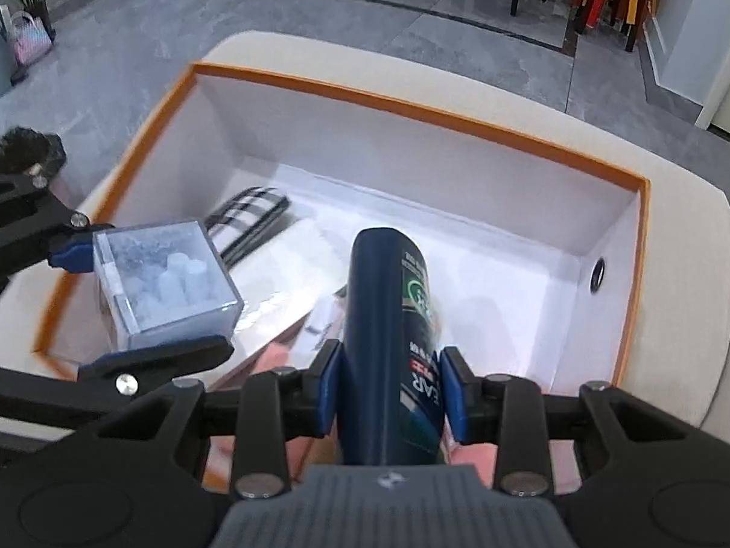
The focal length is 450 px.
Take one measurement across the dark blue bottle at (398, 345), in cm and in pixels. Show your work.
Real span ≈ 2.6 cm
Edges: (344, 347), (433, 345)
Span in pixels = √((433 − 344)² + (347 − 345)²) = 89 px
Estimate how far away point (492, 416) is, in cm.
9.3
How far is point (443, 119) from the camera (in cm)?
24.0
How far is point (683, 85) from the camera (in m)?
1.347
